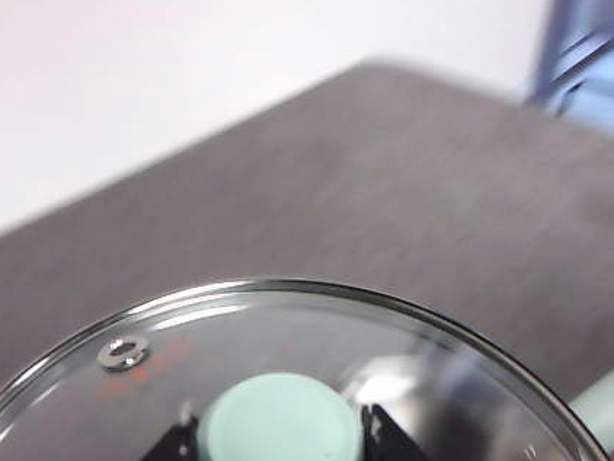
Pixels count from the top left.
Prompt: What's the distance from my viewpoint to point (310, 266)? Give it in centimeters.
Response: 59cm.

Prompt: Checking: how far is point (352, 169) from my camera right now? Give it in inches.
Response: 29in.

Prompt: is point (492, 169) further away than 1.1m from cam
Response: No.

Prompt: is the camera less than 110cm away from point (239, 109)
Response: Yes.

